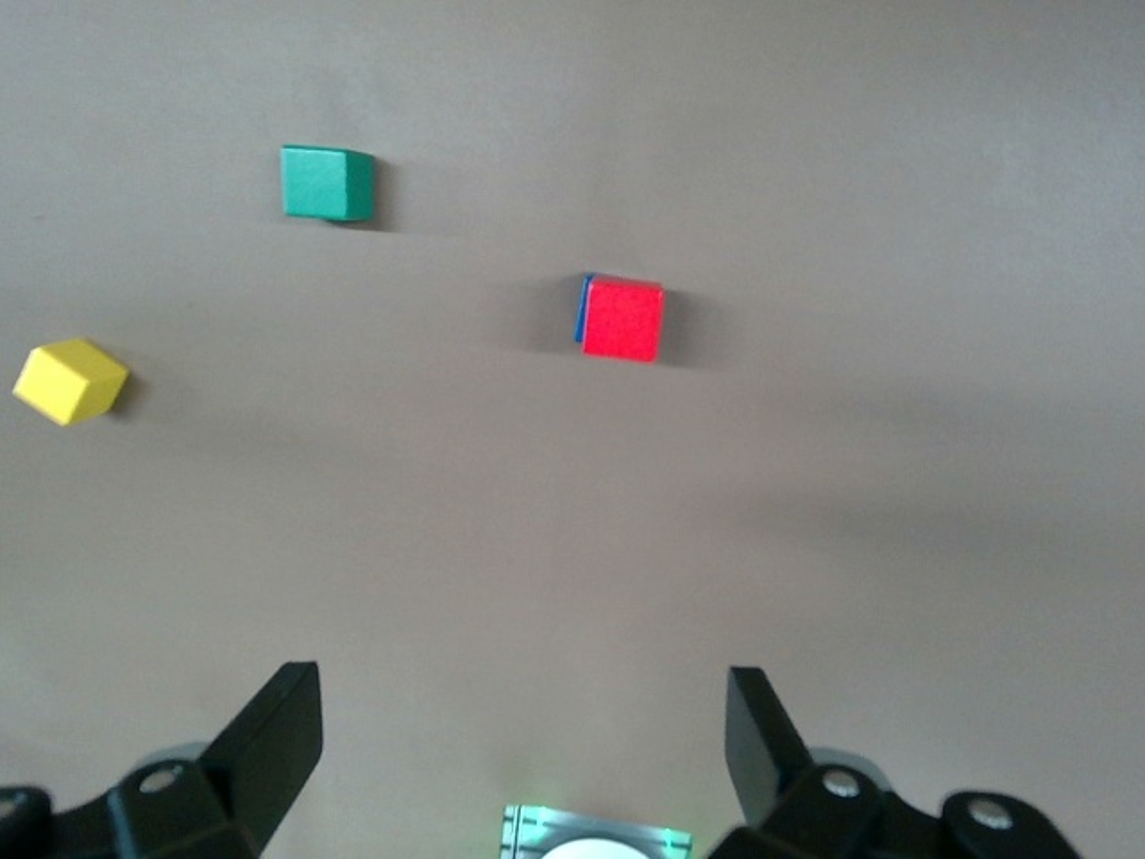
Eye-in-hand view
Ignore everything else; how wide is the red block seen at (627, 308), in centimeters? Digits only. 5.0
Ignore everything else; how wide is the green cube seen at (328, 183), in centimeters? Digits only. 6.4
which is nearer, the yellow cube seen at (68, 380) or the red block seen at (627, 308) red block
